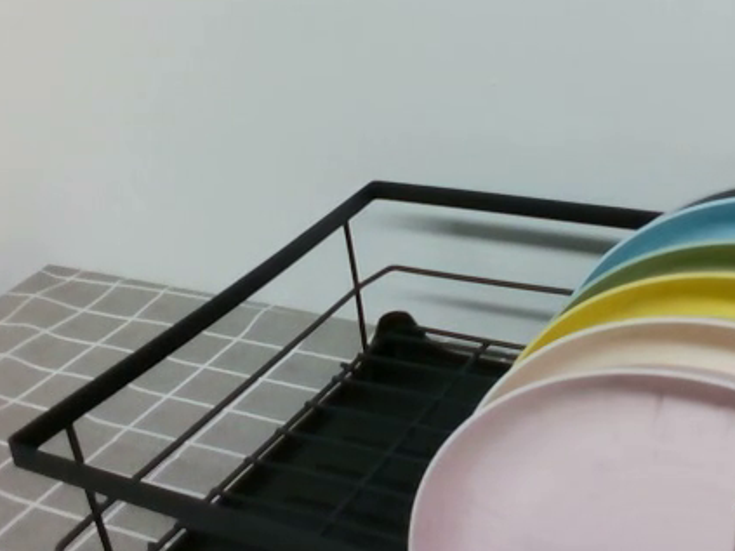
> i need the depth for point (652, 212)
558 millimetres
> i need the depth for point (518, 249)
638 millimetres
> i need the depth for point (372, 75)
620 millimetres
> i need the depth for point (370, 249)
698 millimetres
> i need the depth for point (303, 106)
659 millimetres
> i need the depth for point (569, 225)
610 millimetres
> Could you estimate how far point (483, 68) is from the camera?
577 millimetres
